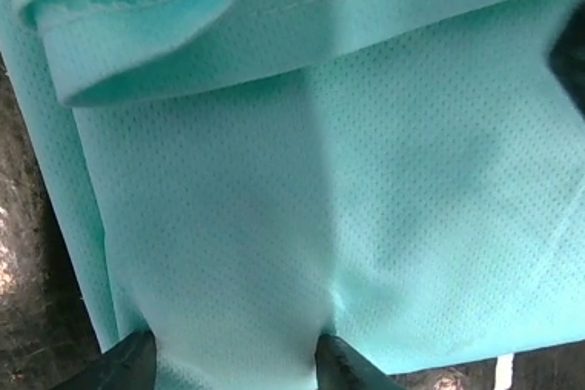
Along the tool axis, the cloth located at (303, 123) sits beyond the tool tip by seventeen millimetres.
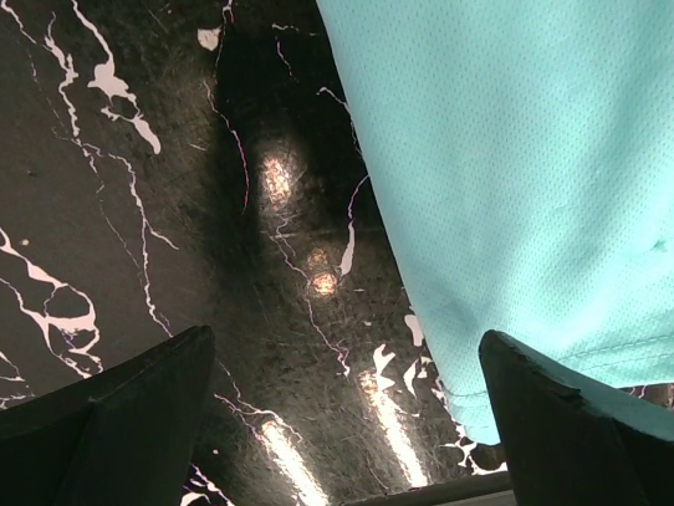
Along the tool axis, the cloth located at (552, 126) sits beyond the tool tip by thirty-two millimetres.
